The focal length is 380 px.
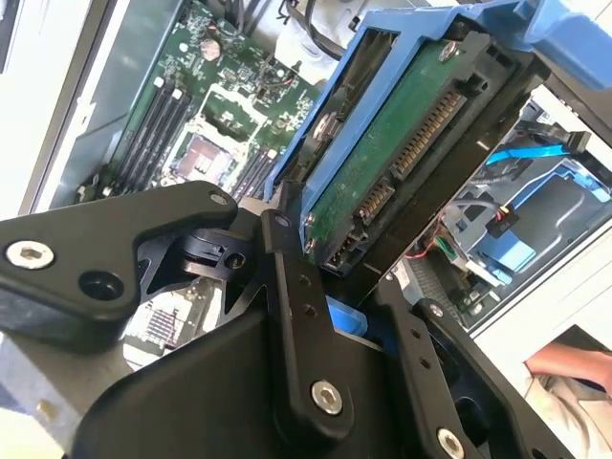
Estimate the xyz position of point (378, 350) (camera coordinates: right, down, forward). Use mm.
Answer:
(19, 31, 96)

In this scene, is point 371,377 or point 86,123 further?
point 86,123

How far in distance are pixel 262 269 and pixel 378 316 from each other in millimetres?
36

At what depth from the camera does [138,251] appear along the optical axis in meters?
0.085

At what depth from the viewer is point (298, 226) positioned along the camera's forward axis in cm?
12.2

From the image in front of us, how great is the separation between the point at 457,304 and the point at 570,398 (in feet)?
1.750

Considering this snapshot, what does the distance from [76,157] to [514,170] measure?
0.399 metres

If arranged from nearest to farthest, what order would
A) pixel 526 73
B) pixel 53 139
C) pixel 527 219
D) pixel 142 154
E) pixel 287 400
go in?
pixel 287 400 → pixel 526 73 → pixel 53 139 → pixel 527 219 → pixel 142 154

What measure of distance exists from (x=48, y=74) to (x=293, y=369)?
49.7cm

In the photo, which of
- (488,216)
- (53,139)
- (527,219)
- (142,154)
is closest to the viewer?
(53,139)

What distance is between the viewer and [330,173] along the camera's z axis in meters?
0.128

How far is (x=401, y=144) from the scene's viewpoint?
0.101 metres

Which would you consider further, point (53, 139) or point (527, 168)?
point (527, 168)

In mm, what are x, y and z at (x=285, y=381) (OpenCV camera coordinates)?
(-3, 27, 67)

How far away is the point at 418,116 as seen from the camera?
9.9 centimetres

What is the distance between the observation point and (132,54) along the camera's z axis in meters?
0.317

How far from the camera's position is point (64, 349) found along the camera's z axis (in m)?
0.064

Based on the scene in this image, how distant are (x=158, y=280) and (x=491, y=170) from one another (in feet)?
1.148

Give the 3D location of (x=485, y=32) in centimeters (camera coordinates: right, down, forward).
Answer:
(4.4, -4.8, 9.1)

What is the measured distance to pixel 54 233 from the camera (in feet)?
0.234

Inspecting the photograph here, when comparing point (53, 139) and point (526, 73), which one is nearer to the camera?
point (526, 73)

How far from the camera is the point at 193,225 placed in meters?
0.097

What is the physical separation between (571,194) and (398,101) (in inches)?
13.39
